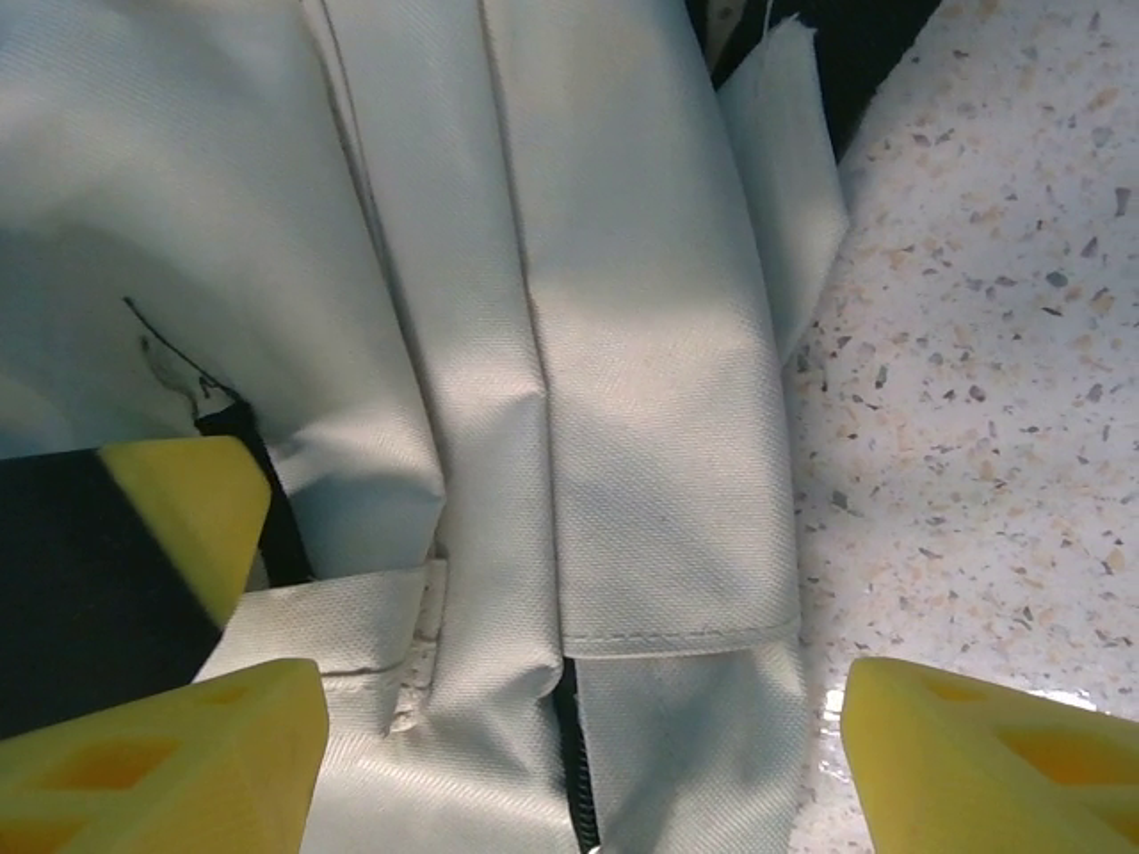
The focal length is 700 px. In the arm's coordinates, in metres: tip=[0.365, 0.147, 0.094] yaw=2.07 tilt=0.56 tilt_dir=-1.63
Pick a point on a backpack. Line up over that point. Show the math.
Backpack: pixel (588, 354)
Going straight down, the gripper lands at: (693, 577)
Gap right in the picture ≈ -0.023 m
Gap up in the picture ≈ 0.042 m
Picture right, in the arm's axes = (cos(yaw), sin(yaw)) = (cos(2.07), sin(2.07)) = (-0.479, 0.878)
Picture up, in the arm's axes = (-sin(yaw), cos(yaw)) = (-0.878, -0.479)
Move = gap right * picture right + gap up * picture up = -0.023 * (-0.479, 0.878) + 0.042 * (-0.878, -0.479) = (-0.026, -0.040) m
Goal = tip + move = (0.365, 0.147) + (-0.026, -0.040) = (0.339, 0.107) m
Length of the move = sqrt((-0.026)^2 + (-0.040)^2) = 0.048 m
Lined up before moving (within 0.02 m)? 0.048 >= 0.02, so no
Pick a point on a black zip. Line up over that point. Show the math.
Black zip: pixel (570, 773)
Going straight down, the gripper lands at: (693, 577)
Gap right in the picture ≈ -0.021 m
Gap up in the picture ≈ -0.041 m
Picture right, in the arm's axes = (cos(yaw), sin(yaw)) = (cos(2.07), sin(2.07)) = (-0.479, 0.878)
Picture up, in the arm's axes = (-sin(yaw), cos(yaw)) = (-0.878, -0.479)
Move = gap right * picture right + gap up * picture up = -0.021 * (-0.479, 0.878) + (-0.041) * (-0.878, -0.479) = (0.046, 0.001) m
Goal = tip + move = (0.365, 0.147) + (0.046, 0.001) = (0.411, 0.148) m
Length of the move = sqrt(0.046^2 + 0.001^2) = 0.046 m
Lined up before moving (within 0.02 m)? 0.046 >= 0.02, so no
